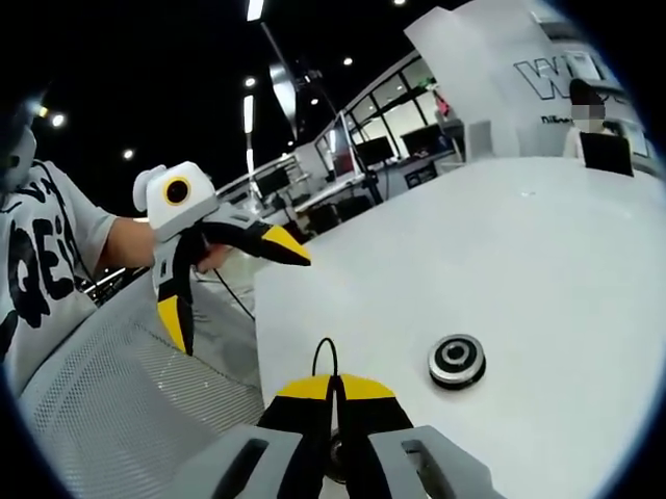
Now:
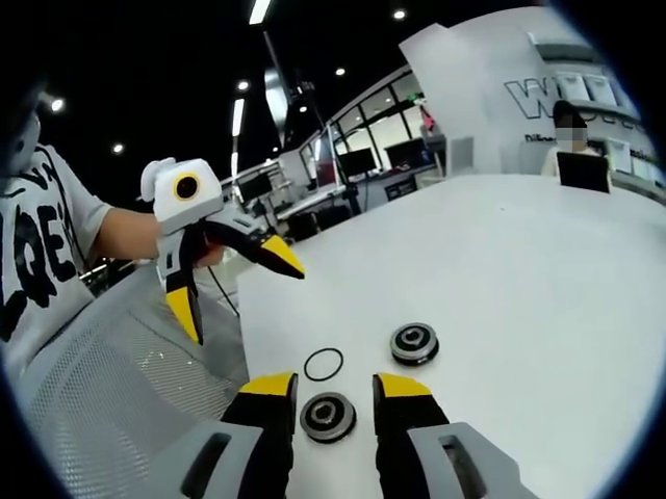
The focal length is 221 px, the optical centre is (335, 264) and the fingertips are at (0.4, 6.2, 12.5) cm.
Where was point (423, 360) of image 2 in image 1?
[467, 383]
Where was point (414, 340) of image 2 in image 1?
[458, 358]
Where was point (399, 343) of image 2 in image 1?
[439, 362]
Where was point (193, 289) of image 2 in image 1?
[186, 297]
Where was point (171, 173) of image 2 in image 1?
[160, 179]
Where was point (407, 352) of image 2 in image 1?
[449, 375]
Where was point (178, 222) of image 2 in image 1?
[173, 228]
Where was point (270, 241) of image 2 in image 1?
[270, 232]
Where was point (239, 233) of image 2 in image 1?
[239, 228]
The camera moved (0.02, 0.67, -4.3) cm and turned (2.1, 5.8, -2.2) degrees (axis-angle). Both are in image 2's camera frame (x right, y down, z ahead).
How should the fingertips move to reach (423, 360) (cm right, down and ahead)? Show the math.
Same point in image 1: (467, 383)
Lens distortion: too large to triangulate
Depth: about 16.0 cm
Right of the camera: about 7.3 cm
Down from the camera: about 7.9 cm
Offset = (right, down, depth) - fingertips = (7.3, 7.9, 16.0) - (0.4, 6.2, 12.5) = (6.9, 1.7, 3.5) cm
Between the fingers? no
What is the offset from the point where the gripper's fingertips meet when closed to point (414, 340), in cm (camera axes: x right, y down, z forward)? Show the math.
Same point in image 1: (458, 358)
Lens distortion: too large to triangulate
Depth: about 17.1 cm
Right of the camera: about 6.7 cm
Down from the camera: about 6.4 cm
Offset = (right, down, depth) - fingertips = (6.7, 6.4, 17.1) - (0.4, 6.2, 12.5) = (6.3, 0.2, 4.6) cm
Between the fingers? no
